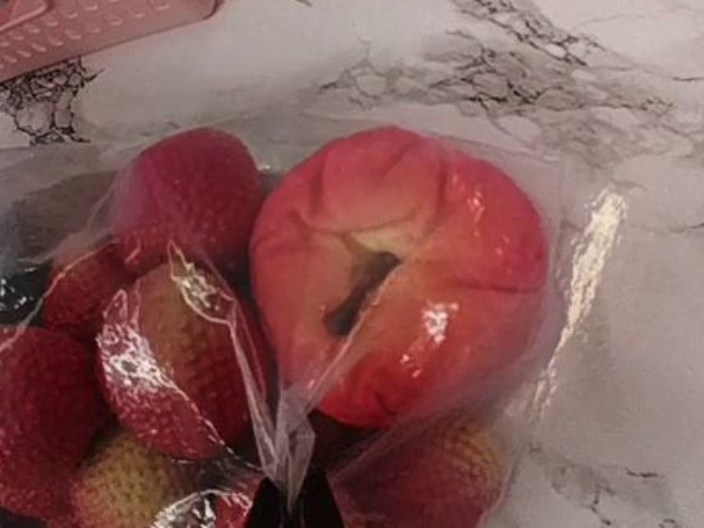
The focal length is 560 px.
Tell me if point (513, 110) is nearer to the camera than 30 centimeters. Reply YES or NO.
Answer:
YES.
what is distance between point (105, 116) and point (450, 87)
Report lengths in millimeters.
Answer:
Around 163 millimeters.
